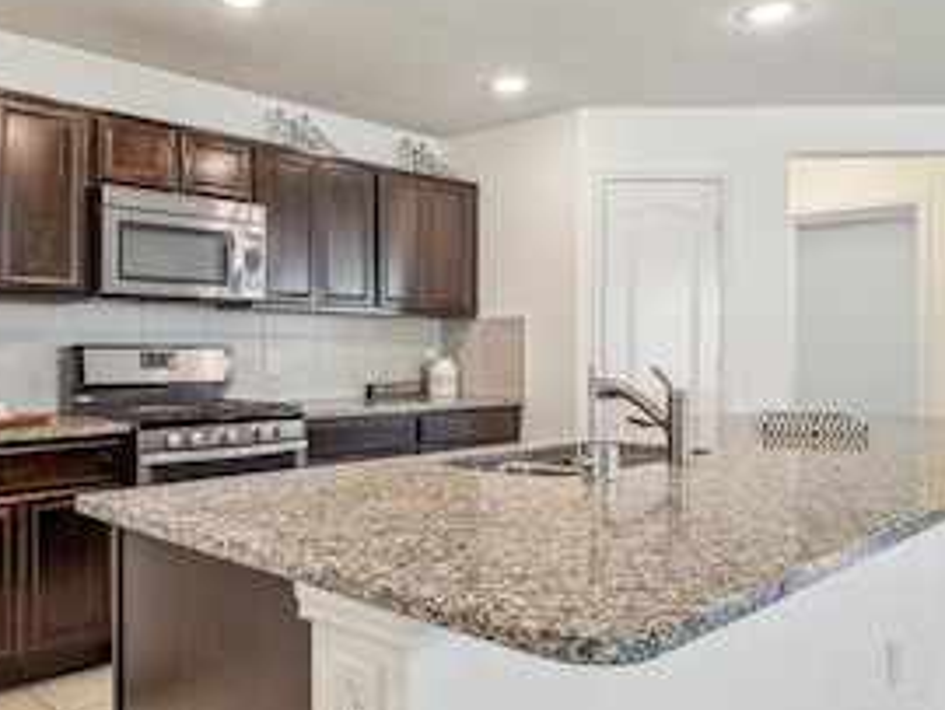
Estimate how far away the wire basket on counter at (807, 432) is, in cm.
251.2
